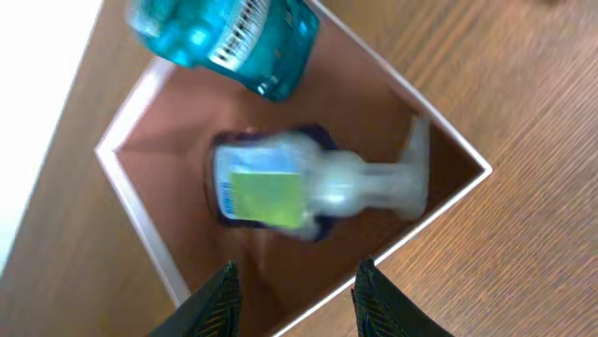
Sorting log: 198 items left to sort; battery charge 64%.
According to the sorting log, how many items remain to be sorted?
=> There are 198 items left to sort.
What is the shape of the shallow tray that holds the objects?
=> The tray appears to be rectangular with straight sides.
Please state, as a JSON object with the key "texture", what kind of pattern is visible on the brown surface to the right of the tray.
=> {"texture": "wood grain"}
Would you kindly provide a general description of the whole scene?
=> A shallow brown tray with pale edges rests on a brown surface and holds a blurred, pale bottle-like object and part of a teal object. Two dark gripper fingers are visible at the bottom of the view.
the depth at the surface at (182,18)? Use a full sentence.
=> The surface at (182,18) lies at roughly 153mm from the camera.
